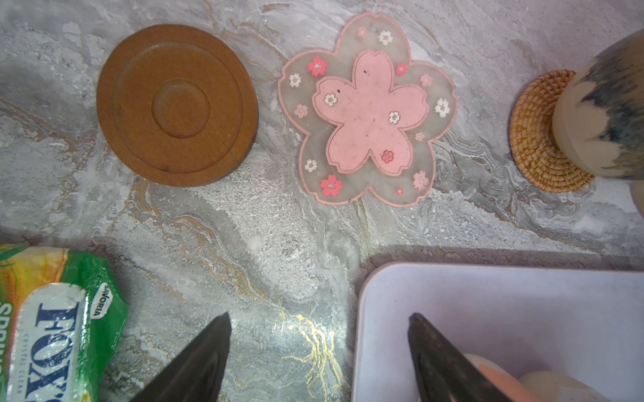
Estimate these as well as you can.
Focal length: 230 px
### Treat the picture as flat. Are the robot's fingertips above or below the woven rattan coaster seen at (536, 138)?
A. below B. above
A

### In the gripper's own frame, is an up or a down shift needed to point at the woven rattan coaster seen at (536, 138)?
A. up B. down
A

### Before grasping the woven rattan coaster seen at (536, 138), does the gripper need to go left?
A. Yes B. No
B

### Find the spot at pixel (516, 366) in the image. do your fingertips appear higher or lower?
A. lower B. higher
B

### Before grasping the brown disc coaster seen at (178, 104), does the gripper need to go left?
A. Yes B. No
A

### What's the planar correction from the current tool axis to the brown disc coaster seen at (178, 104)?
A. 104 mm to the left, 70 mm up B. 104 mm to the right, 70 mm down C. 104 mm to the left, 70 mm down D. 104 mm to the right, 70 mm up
A

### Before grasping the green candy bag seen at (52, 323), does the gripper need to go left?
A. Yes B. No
A

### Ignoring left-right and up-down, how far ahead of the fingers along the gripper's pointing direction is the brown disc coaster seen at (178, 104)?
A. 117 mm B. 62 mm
A

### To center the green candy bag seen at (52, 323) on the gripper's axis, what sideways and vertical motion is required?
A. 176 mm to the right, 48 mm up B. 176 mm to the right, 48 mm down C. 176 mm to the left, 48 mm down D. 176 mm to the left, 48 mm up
C

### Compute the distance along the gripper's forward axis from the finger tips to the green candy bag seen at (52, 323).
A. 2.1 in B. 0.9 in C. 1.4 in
C

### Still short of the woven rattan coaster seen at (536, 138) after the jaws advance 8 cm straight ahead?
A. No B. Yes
B

